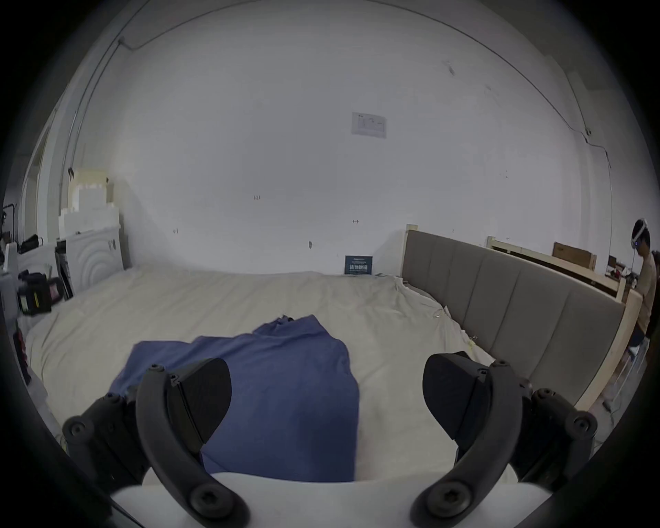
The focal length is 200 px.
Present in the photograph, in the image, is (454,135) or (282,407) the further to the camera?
(454,135)

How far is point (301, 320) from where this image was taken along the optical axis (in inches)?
23.51

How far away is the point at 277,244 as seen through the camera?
3.826 feet

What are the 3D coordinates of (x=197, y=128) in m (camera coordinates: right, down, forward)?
(-0.902, -0.929, 0.912)

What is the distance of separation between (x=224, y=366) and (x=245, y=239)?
3.873ft

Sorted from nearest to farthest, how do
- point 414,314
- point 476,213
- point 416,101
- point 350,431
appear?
point 350,431, point 414,314, point 416,101, point 476,213

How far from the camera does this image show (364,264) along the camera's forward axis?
4.046 ft

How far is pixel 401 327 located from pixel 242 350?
500mm

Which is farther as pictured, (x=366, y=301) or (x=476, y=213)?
(x=476, y=213)

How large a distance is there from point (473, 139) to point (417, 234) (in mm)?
1025

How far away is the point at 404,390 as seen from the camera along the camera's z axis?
0.364 m

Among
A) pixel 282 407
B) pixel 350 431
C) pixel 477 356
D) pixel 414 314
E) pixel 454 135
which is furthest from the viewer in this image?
pixel 454 135

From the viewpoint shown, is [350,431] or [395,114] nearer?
[350,431]

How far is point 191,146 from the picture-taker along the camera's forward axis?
0.946 m

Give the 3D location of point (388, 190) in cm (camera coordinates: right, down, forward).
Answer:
(36.3, -45.5, 112.3)

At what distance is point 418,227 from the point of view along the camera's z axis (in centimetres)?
119.4

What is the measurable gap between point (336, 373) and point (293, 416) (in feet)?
0.495

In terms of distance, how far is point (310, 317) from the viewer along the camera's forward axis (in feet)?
2.020

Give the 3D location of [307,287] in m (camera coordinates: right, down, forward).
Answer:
(-0.111, 0.112, 0.957)

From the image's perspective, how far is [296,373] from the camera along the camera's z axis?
41.3 cm

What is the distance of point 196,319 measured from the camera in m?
0.571

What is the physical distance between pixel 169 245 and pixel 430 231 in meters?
1.853

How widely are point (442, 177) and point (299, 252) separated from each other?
3.585 ft
